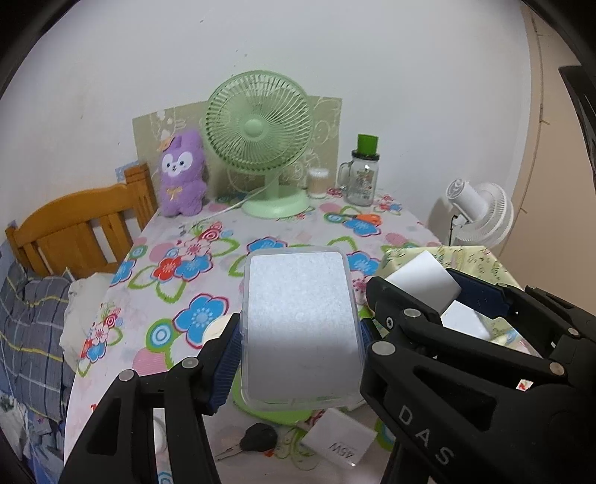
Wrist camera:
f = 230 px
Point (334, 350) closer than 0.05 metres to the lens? No.
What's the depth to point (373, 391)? 0.062 metres.
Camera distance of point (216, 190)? 0.621 metres.
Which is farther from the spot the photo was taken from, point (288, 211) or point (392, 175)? Point (392, 175).
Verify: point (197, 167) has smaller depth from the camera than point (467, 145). Yes.
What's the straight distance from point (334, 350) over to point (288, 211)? 0.456 metres.
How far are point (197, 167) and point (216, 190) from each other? 0.126 metres.
